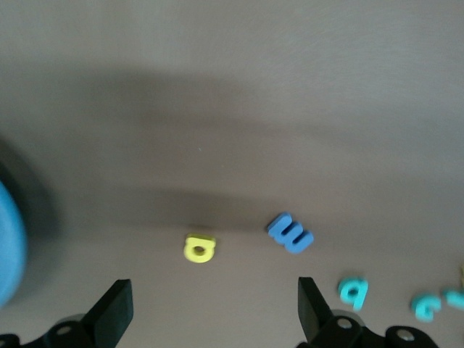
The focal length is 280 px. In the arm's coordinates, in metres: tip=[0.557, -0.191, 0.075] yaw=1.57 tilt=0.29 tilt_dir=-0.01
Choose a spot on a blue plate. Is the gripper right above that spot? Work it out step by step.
Blue plate: pixel (13, 244)
Where the gripper would land: (222, 213)
Error right in the picture ≈ -0.173 m
Error up in the picture ≈ -0.015 m
Picture right, in the arm's axes = (cos(yaw), sin(yaw)) = (cos(1.57), sin(1.57)) = (0.001, 1.000)
Picture up, in the arm's axes = (-sin(yaw), cos(yaw)) = (-1.000, 0.001)
Move = error right × picture right + error up × picture up = -0.173 × (0.001, 1.000) + (-0.015) × (-1.000, 0.001) = (0.015, -0.173) m
Goal = tip + move = (0.557, -0.191) + (0.015, -0.173) = (0.572, -0.364) m
Length of the move = √(0.015² + (-0.173)²) = 0.174 m
Lined up (within 0.02 m)? 0.174 ≥ 0.02, so no
